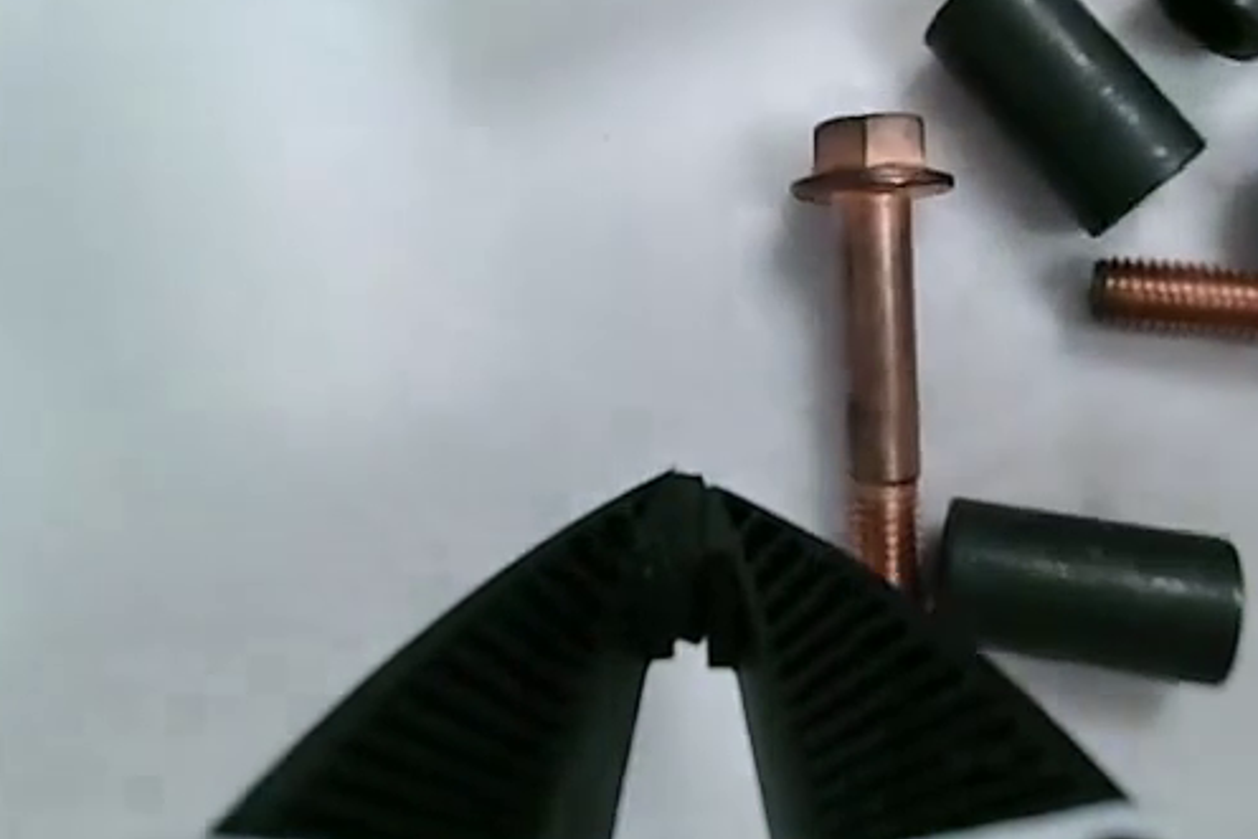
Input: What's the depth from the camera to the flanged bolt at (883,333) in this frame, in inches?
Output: 5.9 in.
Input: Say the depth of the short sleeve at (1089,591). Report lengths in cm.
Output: 14.0 cm.
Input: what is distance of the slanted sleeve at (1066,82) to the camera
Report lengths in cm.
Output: 14.3 cm.
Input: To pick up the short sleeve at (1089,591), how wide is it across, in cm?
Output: 1.8 cm.
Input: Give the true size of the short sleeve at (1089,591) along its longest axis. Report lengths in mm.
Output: 37 mm.
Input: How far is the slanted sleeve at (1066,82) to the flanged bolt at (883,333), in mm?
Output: 39 mm.
